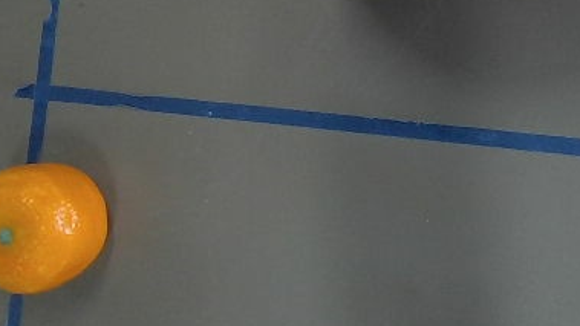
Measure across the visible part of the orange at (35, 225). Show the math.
Real size ≈ 7.1 cm
Opposite edges: (35, 164), (35, 293)
Apparent size = 293 − 164 = 129 px
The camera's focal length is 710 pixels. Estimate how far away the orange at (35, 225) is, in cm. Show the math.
Distance = focal length × real size ÷ apparent size = 710 × 7.1 ÷ 129 = 39.1 cm
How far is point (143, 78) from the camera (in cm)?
43.9
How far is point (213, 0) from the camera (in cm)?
43.5
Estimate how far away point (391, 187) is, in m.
0.412
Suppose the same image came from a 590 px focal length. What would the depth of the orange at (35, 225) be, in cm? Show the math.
Distance = focal length × real size ÷ apparent size = 590 × 7.1 ÷ 129 = 32.5 cm
